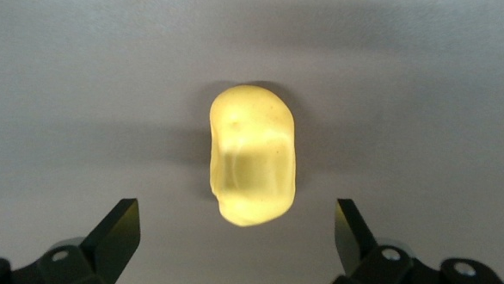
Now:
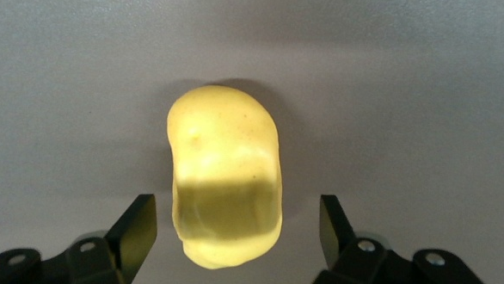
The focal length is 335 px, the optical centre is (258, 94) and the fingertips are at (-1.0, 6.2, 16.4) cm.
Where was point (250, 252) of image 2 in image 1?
[272, 212]
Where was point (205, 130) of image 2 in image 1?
[243, 116]
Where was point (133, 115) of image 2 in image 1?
[180, 107]
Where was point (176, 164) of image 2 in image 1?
[218, 142]
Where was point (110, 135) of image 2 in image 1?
[161, 122]
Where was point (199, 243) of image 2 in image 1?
[233, 203]
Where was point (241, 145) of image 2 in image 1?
[269, 128]
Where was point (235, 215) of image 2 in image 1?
[261, 182]
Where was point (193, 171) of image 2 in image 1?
[233, 146]
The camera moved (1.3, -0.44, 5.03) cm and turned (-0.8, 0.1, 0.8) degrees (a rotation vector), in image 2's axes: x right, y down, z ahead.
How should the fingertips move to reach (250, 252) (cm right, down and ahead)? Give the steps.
Same point in image 1: (272, 212)
Lens distortion: small
With the camera's turn undone = (272, 212) rotated by (0.8, -0.1, -0.8) degrees = (273, 207)
Disparity in y = 207 - 252 = -45 px
Pixels from centre = 207 - 94 = 113 px
Depth = (focal length × move down - pixels from centre × move ahead) / disparity = (335 × (-0.44) - 113 × 5.03) / (-45) = (-147.4 - 568.39) / (-45) = -715.79 / (-45) = 15.9 cm
Right of the camera = (x - centre x) × depth / focal length = (250 - 258) × 15.9 / 335 = -0.4 cm
Down from the camera = (y - centre y) × depth / focal length = (252 - 94) × 15.9 / 335 = 7.5 cm
From the fingertips = (right, down, depth) - fingertips = (-0.4, 7.5, 15.9) - (-1.0, 6.2, 16.4) = (0.6, 1.3, -0.5) cm
Between the fingers? maybe
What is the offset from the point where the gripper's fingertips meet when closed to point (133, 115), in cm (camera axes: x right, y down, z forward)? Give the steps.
Same point in image 1: (180, 107)
Lens distortion: small
With the camera's turn undone = (180, 107) rotated by (0.8, -0.1, -0.8) degrees = (180, 103)
Disparity in x = 180 - 133 = 47 px
Pixels from centre = 180 - 258 = -78 px
Depth = (focal length × move right - pixels from centre × move ahead) / disparity = (335 × 1.3 - (-78) × 5.03) / 47 = (435.5 - (-392.34)) / 47 = 827.84 / 47 = 17.6 cm
Right of the camera = (x - centre x) × depth / focal length = (133 - 258) × 17.6 / 335 = -6.6 cm
Down from the camera = (y - centre y) × depth / focal length = (115 - 94) × 17.6 / 335 = 1.1 cm
From the fingertips = (right, down, depth) - fingertips = (-6.6, 1.1, 17.6) - (-1.0, 6.2, 16.4) = (-5.6, -5.1, 1.2) cm
Between the fingers? no
